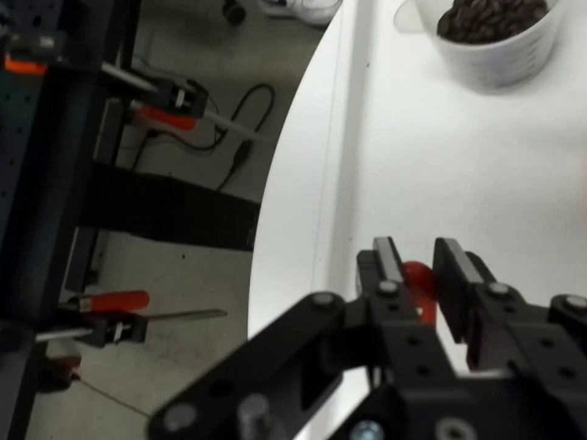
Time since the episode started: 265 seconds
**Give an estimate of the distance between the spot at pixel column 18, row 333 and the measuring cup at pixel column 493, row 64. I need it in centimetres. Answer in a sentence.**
Going straight from the spot at pixel column 18, row 333 to the measuring cup at pixel column 493, row 64 covers 34.9 cm.

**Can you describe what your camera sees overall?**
Your black gripper is over a white table, with a small red object between its fingers. A cup of dark brown beans sits near the top of the view. To the left, beyond the table's curved edge, there are a dark frame, clamps with orange-red handles, and a cable on the grey floor.

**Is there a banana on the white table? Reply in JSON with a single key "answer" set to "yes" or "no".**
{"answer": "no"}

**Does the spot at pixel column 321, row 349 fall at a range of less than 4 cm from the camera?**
No.

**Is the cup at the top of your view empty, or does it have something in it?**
It has something in it

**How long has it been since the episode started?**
It has been 265 seconds since the episode started.

